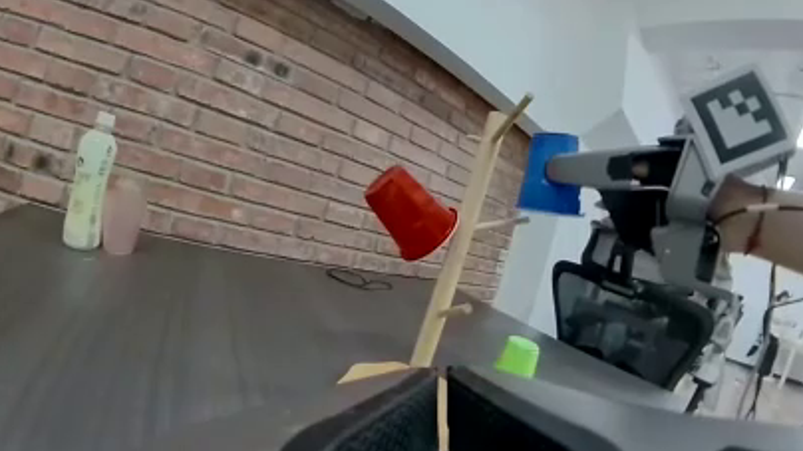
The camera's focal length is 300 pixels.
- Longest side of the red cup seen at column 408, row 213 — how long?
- Roughly 0.083 m at its longest.
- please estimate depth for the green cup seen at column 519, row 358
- 0.389 m, roughly.
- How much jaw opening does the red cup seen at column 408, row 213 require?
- Close to 0.049 m.
